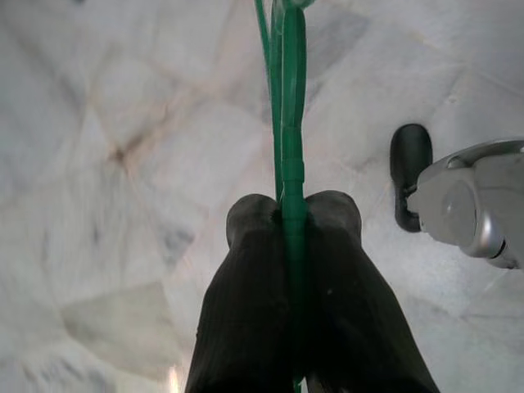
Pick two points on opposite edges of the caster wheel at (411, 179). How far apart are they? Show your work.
Real span ≈ 18.5 cm
Endpoints: (411, 124), (411, 232)
Apparent span = 232 - 124 = 108 px
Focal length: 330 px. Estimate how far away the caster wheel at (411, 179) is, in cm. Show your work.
Depth = focal length * real span / apparent span = 330 * 18.5 / 108 = 56.5 cm
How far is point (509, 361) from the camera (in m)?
0.58
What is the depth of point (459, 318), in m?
0.60
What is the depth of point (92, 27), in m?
0.78
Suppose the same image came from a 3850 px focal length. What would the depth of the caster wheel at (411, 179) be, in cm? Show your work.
Depth = focal length * real span / apparent span = 3850 * 18.5 / 108 = 659.5 cm
